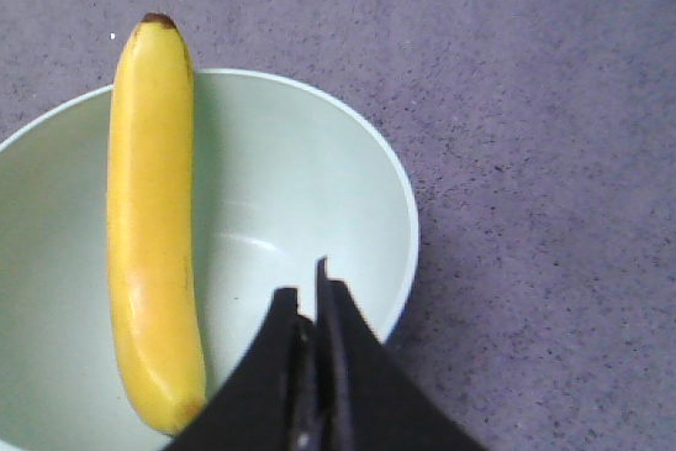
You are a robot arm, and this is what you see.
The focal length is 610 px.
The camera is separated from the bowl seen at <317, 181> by thirty-two centimetres.
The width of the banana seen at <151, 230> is four centimetres.
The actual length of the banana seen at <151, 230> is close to eighteen centimetres.
